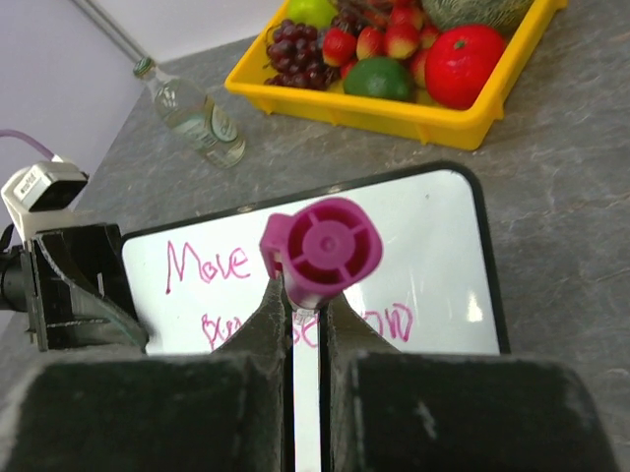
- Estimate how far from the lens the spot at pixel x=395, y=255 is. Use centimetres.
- 22.9cm
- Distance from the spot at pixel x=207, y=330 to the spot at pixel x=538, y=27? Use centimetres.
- 41.6cm
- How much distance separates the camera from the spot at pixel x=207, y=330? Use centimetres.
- 30.4cm
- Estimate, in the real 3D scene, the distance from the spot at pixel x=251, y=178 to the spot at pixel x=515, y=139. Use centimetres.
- 31.4cm
